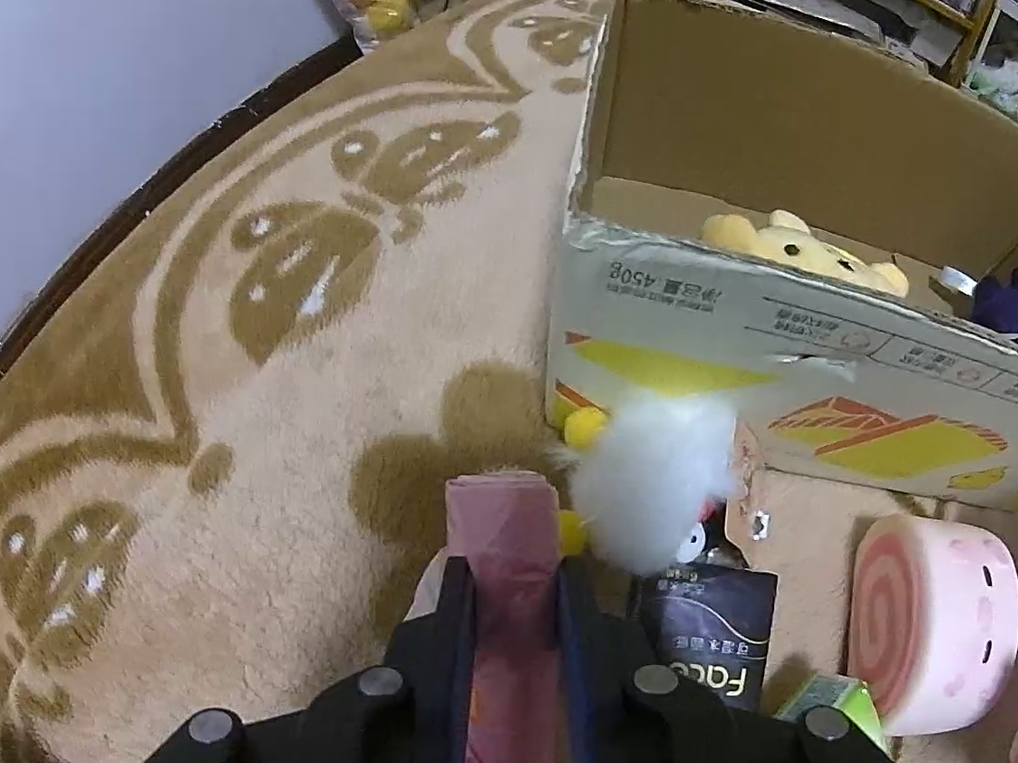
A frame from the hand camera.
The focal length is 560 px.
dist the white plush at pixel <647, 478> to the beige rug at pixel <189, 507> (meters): 0.167
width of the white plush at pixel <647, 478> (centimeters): 3.7
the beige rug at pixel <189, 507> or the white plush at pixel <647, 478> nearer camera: white plush
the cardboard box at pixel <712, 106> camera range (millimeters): 200
